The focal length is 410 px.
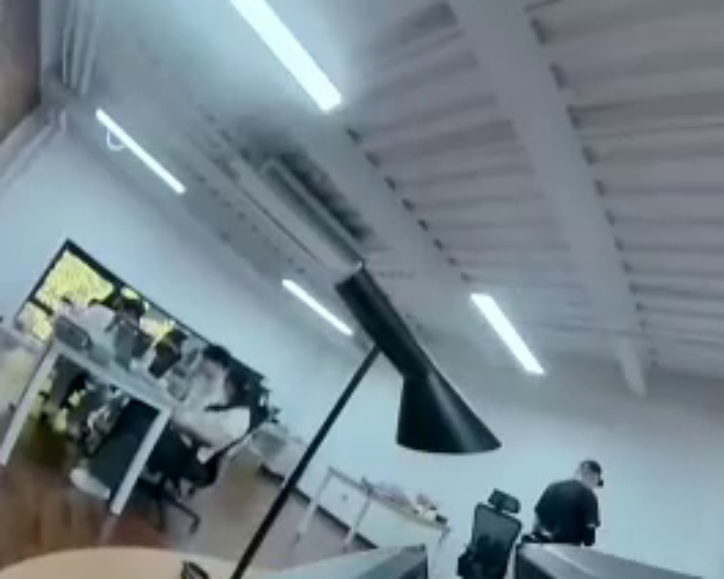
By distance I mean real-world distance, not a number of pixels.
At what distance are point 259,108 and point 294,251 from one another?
1.922 metres

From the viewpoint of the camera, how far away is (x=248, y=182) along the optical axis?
4.002 meters

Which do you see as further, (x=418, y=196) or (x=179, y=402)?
(x=418, y=196)

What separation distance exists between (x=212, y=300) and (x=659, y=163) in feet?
16.292

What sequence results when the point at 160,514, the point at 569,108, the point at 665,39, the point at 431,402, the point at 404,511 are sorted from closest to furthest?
the point at 431,402 → the point at 665,39 → the point at 569,108 → the point at 160,514 → the point at 404,511

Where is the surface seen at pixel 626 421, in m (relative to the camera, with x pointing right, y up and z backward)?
(2.379, -1.211, -3.122)

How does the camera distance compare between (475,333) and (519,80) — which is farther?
(475,333)

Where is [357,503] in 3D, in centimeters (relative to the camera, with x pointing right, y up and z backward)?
(-14.9, -258.0, -472.1)

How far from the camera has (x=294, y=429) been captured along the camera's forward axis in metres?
5.585

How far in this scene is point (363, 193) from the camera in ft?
10.763

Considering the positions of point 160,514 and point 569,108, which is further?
point 160,514

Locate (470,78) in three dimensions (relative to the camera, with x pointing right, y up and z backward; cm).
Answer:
(54.1, 118.2, -212.6)

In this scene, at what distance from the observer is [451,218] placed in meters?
3.200

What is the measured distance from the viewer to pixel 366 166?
3205mm

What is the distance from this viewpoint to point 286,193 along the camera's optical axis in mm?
3924

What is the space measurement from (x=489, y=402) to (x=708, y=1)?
12.980ft

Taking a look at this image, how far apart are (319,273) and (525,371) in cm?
262.8

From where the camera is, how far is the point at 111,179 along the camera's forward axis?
475.4 cm

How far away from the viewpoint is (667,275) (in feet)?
7.542

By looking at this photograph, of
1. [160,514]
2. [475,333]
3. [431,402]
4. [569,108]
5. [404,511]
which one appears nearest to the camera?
[431,402]

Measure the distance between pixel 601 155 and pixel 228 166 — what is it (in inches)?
133.01

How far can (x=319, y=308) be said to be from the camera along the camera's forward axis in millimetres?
5221

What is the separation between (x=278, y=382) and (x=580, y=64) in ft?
16.548
